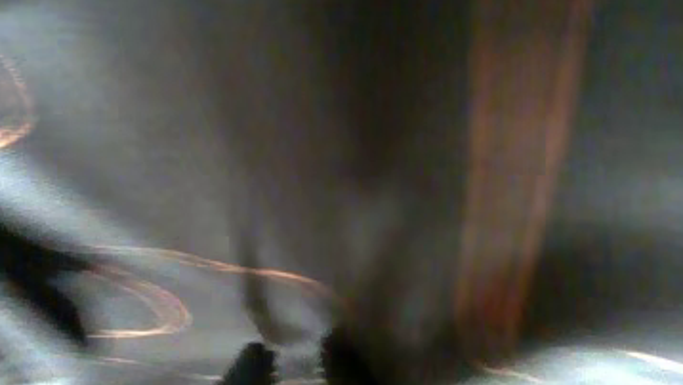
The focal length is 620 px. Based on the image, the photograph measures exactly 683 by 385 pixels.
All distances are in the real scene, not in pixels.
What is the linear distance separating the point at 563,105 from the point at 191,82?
0.04 metres

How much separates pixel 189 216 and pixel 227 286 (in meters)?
0.01

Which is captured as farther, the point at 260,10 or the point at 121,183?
the point at 121,183

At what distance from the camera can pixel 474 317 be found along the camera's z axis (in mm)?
88

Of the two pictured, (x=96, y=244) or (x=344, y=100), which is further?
(x=96, y=244)

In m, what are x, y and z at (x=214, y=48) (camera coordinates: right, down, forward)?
(-0.014, -0.016, 0.065)

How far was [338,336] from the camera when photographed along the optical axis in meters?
0.10

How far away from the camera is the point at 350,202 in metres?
0.08

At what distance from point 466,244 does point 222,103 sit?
0.04 m

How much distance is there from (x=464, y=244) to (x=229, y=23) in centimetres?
3.9

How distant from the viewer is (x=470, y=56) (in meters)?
0.06

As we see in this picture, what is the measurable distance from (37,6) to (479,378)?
0.08 meters

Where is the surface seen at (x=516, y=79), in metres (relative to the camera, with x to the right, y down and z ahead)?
(0.017, -0.011, 0.061)

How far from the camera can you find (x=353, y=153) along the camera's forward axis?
7.2 cm

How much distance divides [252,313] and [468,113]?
0.05 m

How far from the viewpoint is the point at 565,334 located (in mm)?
86

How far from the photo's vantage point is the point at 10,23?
0.07 metres

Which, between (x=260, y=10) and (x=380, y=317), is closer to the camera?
(x=260, y=10)

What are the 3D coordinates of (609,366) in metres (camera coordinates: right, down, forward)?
(0.036, 0.024, 0.089)

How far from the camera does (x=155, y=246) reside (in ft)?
0.30

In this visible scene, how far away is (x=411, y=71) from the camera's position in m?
0.06
